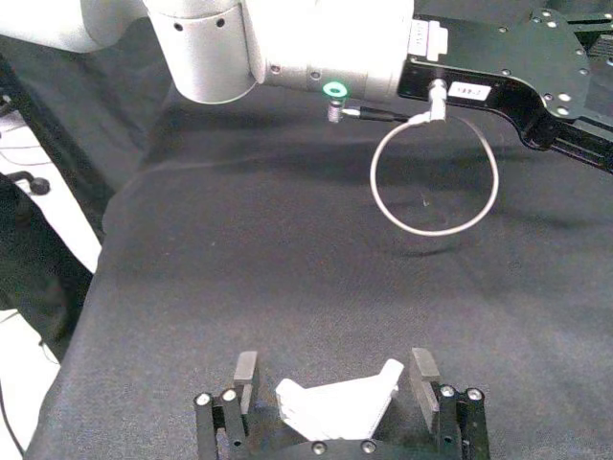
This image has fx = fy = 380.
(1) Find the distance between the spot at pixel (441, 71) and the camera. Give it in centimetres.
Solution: about 19.5 centimetres
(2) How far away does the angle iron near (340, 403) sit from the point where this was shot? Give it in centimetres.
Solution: about 15.7 centimetres
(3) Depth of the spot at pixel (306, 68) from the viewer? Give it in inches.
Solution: about 7.9 inches
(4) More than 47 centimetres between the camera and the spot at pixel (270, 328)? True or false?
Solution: false
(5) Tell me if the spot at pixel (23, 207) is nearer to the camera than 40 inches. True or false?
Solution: true
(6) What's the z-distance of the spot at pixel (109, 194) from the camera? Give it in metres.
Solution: about 0.965 metres
